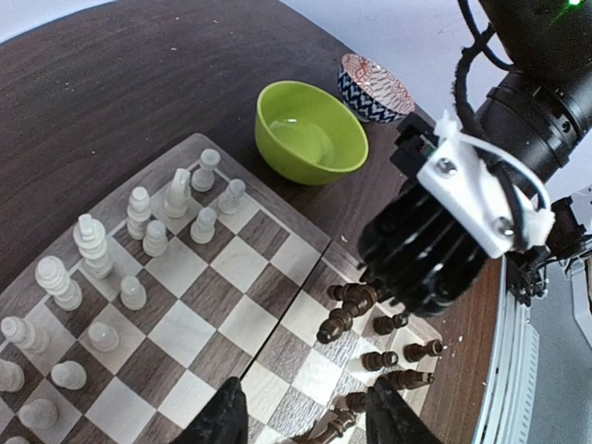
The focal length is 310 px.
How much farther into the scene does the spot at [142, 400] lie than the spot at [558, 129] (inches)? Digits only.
1.1
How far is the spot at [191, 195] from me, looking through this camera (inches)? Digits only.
7.5
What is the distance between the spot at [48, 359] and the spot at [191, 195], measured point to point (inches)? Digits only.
5.3
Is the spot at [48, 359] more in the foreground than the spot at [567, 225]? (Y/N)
Y
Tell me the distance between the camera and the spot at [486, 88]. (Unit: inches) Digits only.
19.4
